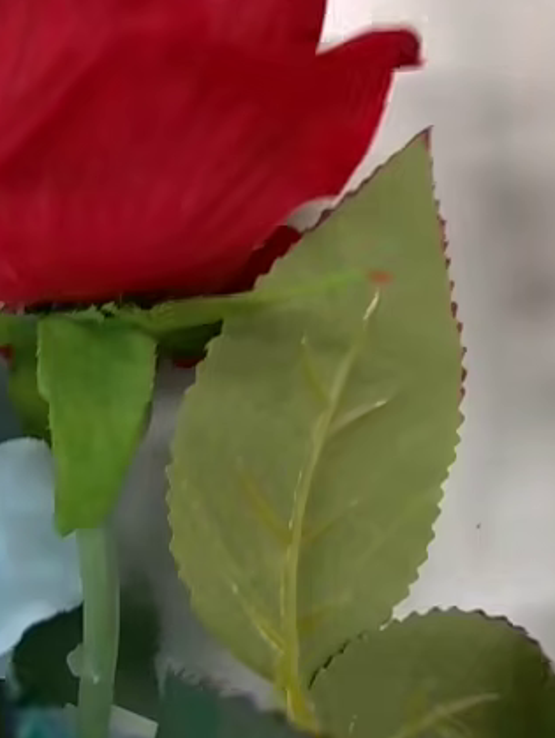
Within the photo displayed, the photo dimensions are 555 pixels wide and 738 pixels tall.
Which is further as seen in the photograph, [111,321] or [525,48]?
[525,48]

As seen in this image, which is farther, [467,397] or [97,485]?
[467,397]

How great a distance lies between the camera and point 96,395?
8.7cm

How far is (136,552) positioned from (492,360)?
76mm

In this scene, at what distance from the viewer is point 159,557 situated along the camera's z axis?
0.437 ft

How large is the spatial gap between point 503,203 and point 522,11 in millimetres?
34

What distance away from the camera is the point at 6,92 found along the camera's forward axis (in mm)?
72

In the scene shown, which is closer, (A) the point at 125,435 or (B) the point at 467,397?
(A) the point at 125,435

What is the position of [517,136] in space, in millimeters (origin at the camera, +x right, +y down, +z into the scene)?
(42, -41, 123)

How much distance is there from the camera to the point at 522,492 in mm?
125

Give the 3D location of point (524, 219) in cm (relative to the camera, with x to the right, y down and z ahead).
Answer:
(4.4, -2.7, 12.3)

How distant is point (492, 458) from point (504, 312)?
26mm

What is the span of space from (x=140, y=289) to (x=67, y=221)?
14 mm

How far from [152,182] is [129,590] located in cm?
8.7

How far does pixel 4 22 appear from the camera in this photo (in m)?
0.07

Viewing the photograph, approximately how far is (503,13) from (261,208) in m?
0.07

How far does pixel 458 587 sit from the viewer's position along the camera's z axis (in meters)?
0.13

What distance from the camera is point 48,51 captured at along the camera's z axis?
7.1 centimetres

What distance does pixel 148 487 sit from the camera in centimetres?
13.3

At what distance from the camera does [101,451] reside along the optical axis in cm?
8.8

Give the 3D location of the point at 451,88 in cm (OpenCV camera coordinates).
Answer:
(3.1, -5.1, 12.4)
